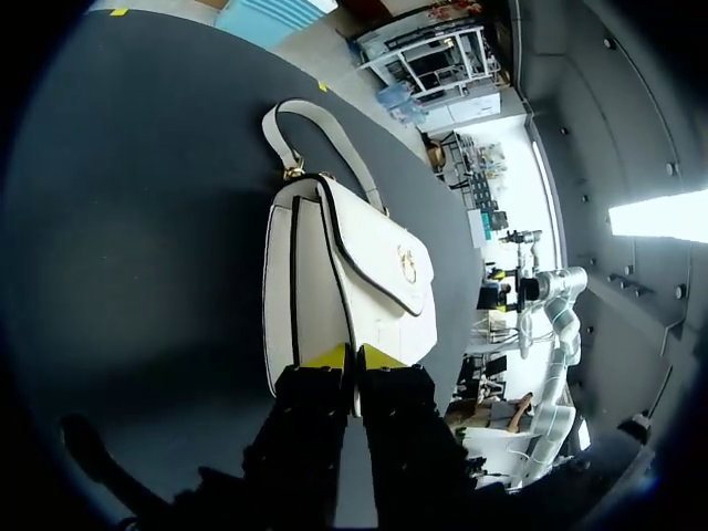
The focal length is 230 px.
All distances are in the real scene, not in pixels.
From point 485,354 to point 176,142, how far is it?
9.532 ft

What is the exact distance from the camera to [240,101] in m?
0.14

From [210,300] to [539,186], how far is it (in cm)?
577.1

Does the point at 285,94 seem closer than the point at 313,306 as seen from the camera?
No

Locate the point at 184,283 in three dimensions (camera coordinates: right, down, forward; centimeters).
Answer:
(-9.5, 1.1, 10.6)

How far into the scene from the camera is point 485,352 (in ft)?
6.96

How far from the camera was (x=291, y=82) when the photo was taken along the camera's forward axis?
7.76 inches

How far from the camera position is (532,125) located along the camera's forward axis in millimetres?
3204

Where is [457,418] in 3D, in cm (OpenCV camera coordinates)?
(114.1, 171.1, 197.6)

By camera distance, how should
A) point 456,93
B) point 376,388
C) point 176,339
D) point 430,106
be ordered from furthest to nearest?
point 430,106 > point 456,93 > point 176,339 > point 376,388

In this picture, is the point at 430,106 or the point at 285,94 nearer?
the point at 285,94

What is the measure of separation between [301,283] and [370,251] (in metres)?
0.04

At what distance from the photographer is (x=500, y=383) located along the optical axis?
12.121 feet

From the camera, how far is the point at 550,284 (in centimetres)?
55.3

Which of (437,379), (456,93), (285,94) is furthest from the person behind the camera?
(456,93)

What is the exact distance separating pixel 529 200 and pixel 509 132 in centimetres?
164.1

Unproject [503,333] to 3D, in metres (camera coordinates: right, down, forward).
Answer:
(3.237, 1.515, 4.140)

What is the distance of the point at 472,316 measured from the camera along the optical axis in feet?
3.68

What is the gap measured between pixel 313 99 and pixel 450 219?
2.454 ft

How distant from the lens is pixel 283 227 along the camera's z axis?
153mm

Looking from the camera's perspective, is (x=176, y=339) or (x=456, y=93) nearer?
(x=176, y=339)

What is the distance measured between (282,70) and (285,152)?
12.7 cm

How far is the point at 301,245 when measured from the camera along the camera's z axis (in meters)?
0.14
